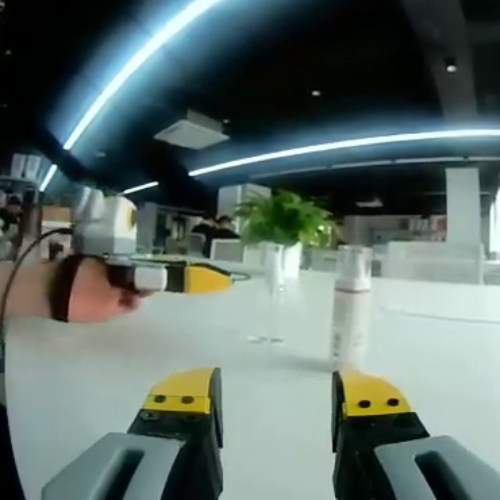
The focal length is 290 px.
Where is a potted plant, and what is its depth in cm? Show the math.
Location: (284, 219)
Edges: (254, 196), (307, 245)
Apparent size = √((307 − 254)² + (245 − 196)²) = 72 px
Actual size ≈ 24.3 cm
Depth = focal length × actual size ÷ apparent size = 290 × 24.3 ÷ 72 = 97.9 cm
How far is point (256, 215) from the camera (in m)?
0.931
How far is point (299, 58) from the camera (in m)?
2.466
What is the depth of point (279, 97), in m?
3.148
